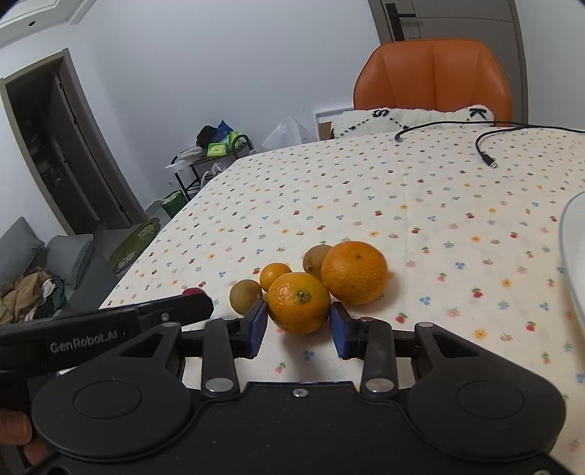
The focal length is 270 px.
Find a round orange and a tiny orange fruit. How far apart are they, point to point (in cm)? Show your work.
Round orange: pixel (297, 299), depth ~ 12.6 cm
Tiny orange fruit: pixel (267, 273), depth ~ 19.5 cm
Difference in the image plane ~ 2.3 cm
Depth difference = 19.5 - 12.6 = 6.9 cm
Straight-line distance = sqrt(difference in the image plane**2 + depth difference**2) = sqrt(2.3**2 + 6.9**2) = 7.3 cm
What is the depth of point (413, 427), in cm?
4.2
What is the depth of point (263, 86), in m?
1.52
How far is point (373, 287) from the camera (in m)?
0.16
